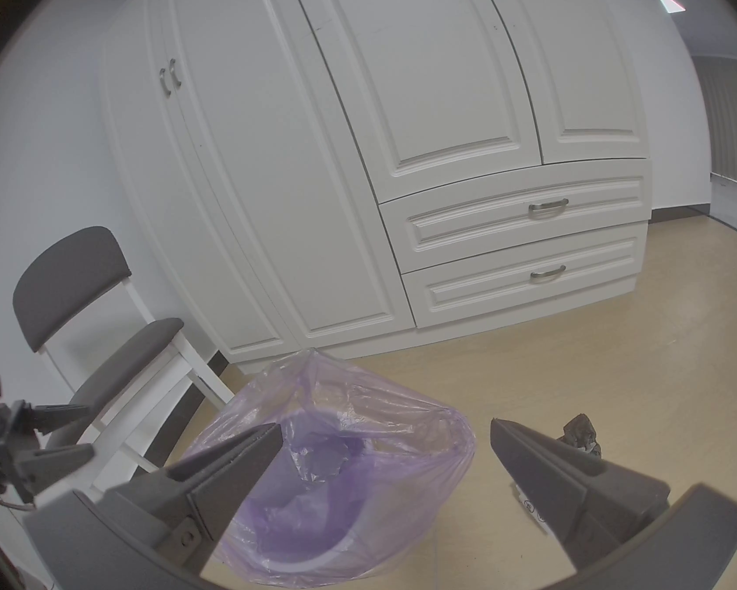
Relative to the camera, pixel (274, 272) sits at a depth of 0.627 m.
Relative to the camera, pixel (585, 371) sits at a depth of 0.388 m.
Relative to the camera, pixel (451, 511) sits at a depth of 0.284 m.
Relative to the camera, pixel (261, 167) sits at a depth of 0.488 m.
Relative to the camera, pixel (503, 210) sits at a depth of 0.459 m.
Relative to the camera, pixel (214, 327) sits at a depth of 0.777 m.
